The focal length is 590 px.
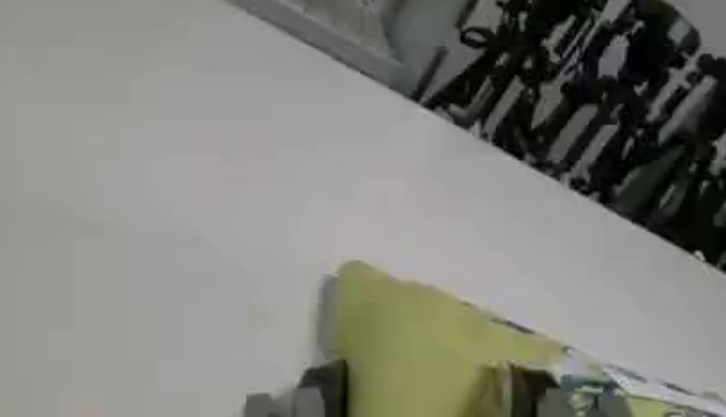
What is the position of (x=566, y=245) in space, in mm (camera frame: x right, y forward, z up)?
(182, 516, -33)

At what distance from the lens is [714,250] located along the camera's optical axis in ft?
4.793

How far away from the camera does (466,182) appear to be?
50.9 centimetres

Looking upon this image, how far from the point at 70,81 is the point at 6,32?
0.045 metres

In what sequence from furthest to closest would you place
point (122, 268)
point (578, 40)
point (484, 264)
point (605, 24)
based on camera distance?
point (605, 24)
point (578, 40)
point (484, 264)
point (122, 268)

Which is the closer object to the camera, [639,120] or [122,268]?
[122,268]

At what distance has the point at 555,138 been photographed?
1283mm

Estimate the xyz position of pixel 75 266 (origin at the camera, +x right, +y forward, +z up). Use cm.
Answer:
(-9.8, 20.4, -2.0)

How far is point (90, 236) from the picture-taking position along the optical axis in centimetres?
22.0

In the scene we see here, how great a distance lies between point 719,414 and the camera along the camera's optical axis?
248mm

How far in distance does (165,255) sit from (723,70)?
4.950ft

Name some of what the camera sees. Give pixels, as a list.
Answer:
- green fabric (445, 359)

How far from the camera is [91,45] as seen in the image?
1.169 feet

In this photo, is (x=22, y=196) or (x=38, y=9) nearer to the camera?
(x=22, y=196)

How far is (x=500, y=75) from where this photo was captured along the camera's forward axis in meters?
1.247

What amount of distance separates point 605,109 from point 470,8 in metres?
0.559

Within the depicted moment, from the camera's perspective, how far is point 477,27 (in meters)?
1.375

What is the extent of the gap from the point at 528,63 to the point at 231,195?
1.006 meters
